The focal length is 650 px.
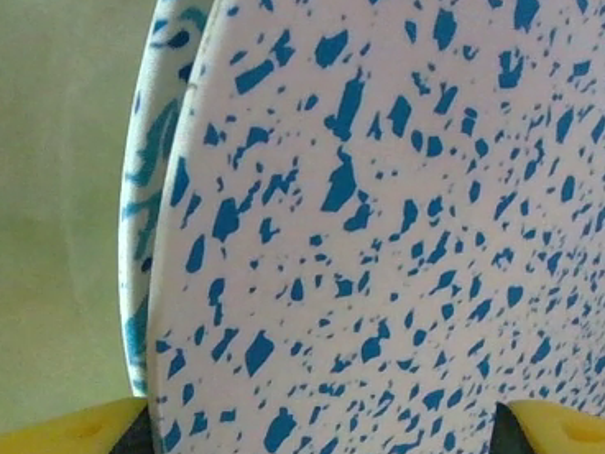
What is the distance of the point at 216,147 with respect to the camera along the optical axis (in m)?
0.08

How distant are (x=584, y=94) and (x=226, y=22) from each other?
0.09m

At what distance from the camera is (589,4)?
0.374ft

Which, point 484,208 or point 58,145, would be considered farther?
point 484,208

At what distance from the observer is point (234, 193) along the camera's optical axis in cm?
8.1

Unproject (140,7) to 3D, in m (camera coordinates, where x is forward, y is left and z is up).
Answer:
(0.088, 0.022, 0.030)

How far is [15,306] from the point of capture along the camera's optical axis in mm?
96

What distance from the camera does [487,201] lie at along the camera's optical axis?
0.12 meters

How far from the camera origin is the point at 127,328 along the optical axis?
0.09 metres

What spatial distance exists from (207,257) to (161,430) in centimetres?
2.5

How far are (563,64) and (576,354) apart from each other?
0.09 metres

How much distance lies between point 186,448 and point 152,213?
34mm

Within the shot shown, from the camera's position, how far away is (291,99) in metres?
0.08

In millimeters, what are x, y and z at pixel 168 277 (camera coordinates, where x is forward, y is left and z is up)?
(80, 16, -6)

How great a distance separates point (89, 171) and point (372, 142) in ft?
0.14

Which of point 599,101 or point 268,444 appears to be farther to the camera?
point 599,101

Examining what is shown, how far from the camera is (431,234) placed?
0.371 feet

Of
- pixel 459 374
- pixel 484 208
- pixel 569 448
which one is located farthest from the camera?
pixel 459 374

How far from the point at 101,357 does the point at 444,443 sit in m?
0.08

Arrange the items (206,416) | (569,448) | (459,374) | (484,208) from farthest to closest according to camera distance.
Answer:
(459,374) > (484,208) > (206,416) > (569,448)

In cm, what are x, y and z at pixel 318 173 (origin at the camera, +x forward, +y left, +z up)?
(9.0, -0.2, 0.8)

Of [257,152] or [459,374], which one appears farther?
[459,374]

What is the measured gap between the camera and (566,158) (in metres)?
0.13
